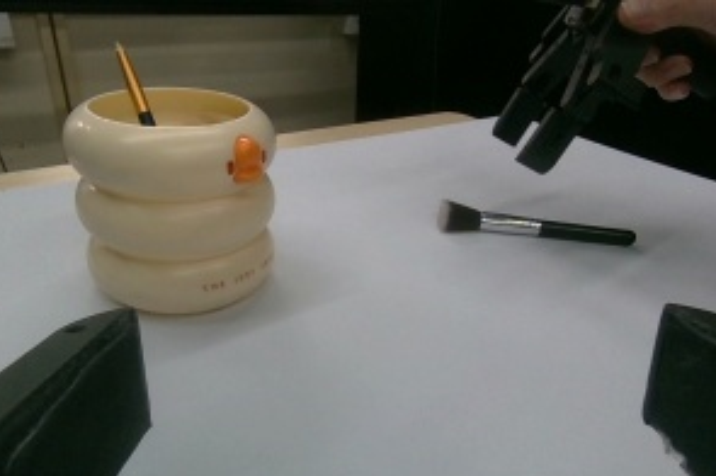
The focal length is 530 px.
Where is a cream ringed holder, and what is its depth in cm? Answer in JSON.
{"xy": [168, 202], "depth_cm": 24.7}
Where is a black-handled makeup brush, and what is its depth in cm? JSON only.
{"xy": [537, 227], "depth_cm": 39.3}
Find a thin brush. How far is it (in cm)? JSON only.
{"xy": [129, 81], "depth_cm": 28.0}
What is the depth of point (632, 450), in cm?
22.7
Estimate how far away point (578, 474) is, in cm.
21.4
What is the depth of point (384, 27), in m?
1.40
